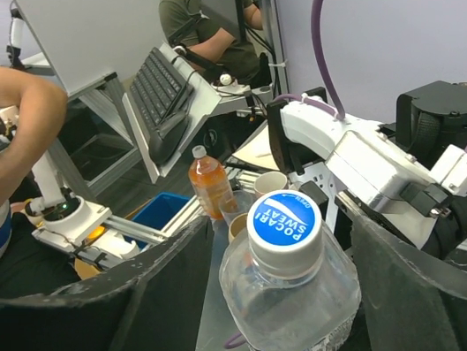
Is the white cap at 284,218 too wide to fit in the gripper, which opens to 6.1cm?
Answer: nope
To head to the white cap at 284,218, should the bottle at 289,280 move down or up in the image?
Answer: up
